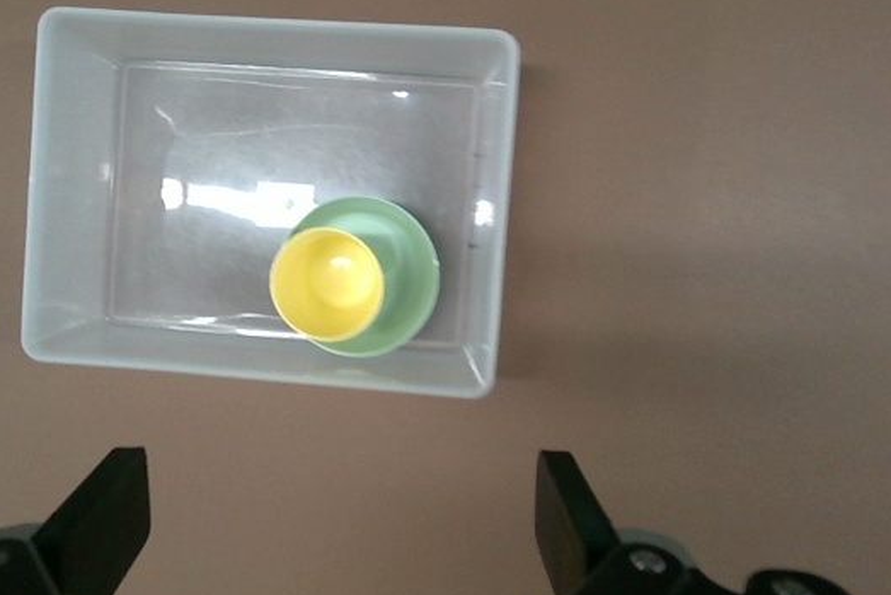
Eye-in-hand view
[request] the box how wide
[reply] 317 mm.
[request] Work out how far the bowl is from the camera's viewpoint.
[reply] 480 mm.
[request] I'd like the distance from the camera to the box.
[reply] 539 mm.
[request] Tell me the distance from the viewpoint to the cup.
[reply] 448 mm.
